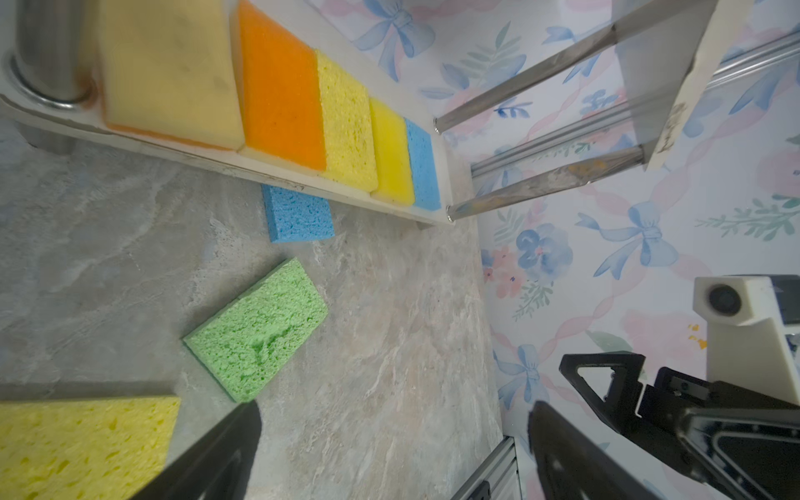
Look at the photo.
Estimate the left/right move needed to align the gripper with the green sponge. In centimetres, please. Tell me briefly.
Approximately 12.0 centimetres left.
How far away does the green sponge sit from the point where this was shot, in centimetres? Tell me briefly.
Depth: 25.2 centimetres.
